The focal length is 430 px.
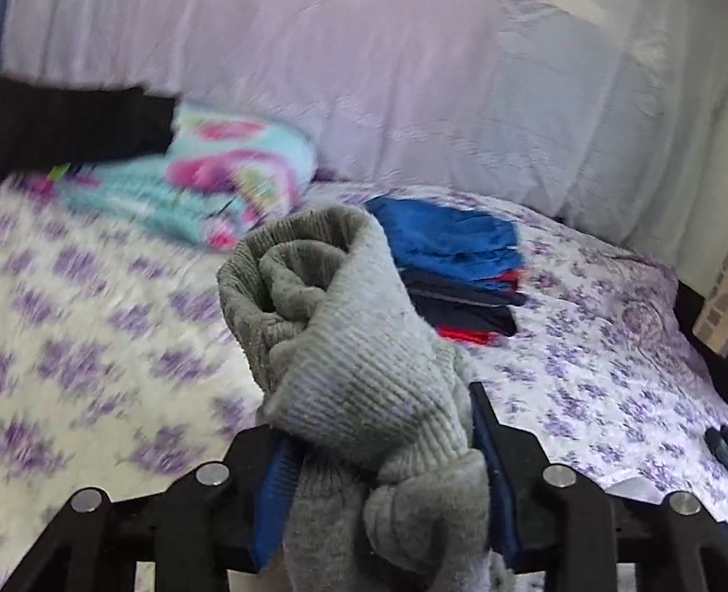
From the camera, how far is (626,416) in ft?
1.803

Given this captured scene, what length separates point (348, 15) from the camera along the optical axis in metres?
0.791

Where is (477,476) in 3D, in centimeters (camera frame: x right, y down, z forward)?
(2.3, 3.8, 8.3)

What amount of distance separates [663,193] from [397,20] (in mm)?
864

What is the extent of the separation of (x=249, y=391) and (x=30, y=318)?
0.720ft

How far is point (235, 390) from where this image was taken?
1.131ft

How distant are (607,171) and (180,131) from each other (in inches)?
38.11

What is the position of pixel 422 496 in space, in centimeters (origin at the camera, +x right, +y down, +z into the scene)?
(1.2, 4.3, 8.5)

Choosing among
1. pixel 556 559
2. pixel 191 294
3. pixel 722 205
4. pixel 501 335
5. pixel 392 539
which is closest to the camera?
pixel 556 559

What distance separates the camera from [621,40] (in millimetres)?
814

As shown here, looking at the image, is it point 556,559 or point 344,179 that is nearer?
point 556,559

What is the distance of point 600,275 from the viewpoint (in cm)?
91.1

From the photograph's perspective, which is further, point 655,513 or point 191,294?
point 191,294

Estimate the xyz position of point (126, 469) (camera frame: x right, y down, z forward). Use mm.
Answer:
(-151, 110, 229)

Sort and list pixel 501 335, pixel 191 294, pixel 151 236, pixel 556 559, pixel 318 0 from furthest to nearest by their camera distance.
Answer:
pixel 318 0, pixel 501 335, pixel 151 236, pixel 191 294, pixel 556 559

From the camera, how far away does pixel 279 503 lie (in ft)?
0.271

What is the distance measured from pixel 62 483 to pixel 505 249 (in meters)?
0.590

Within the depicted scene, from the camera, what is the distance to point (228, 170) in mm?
553

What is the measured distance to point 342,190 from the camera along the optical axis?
924 millimetres

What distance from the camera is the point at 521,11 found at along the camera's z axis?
0.800 meters

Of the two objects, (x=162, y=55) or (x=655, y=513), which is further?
(x=162, y=55)

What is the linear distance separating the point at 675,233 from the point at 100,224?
4.498 feet

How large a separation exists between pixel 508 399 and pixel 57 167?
702 millimetres
